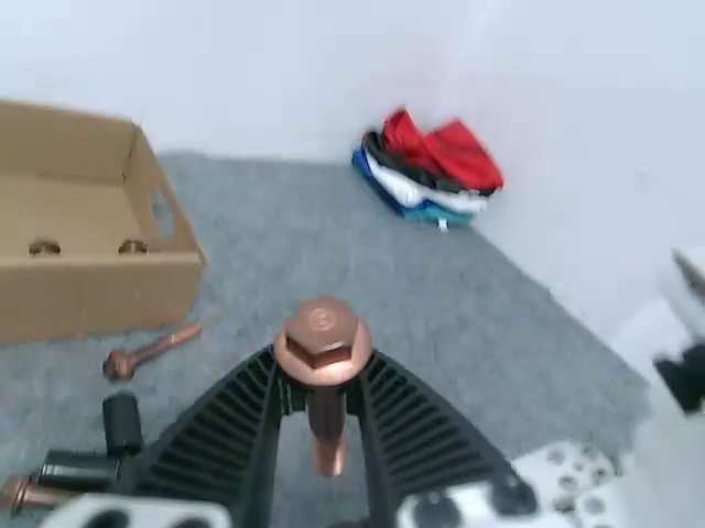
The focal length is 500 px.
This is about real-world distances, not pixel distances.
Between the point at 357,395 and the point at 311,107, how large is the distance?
527 mm

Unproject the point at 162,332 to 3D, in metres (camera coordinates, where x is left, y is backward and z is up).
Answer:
(0.103, -0.287, -0.043)

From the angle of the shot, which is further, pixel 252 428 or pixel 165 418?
pixel 165 418

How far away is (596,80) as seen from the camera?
0.586 metres

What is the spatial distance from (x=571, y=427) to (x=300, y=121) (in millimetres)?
431

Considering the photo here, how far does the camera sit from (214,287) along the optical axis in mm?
326

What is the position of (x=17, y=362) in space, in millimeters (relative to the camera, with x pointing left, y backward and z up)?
(155, -239, -50)

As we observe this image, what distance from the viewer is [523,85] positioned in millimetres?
642

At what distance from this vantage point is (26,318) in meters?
0.252

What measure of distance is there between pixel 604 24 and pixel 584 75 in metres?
0.057

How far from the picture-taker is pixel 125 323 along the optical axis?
0.280m

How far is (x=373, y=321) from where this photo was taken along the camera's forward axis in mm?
400

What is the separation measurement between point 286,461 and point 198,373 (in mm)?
71

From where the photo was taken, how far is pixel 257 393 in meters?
0.108

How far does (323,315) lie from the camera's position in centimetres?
11.6

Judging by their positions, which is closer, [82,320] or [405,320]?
[82,320]

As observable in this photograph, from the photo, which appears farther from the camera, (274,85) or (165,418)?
(274,85)
